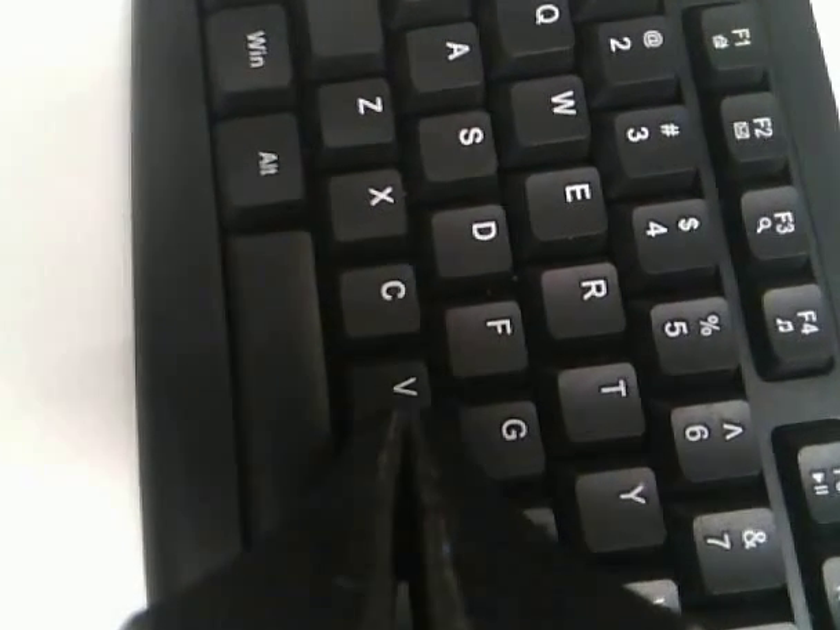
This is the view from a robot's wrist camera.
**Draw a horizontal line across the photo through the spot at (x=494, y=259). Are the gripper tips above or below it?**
Below.

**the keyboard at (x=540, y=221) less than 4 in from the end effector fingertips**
Yep.

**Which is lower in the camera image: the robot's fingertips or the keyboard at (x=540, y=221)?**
The robot's fingertips.

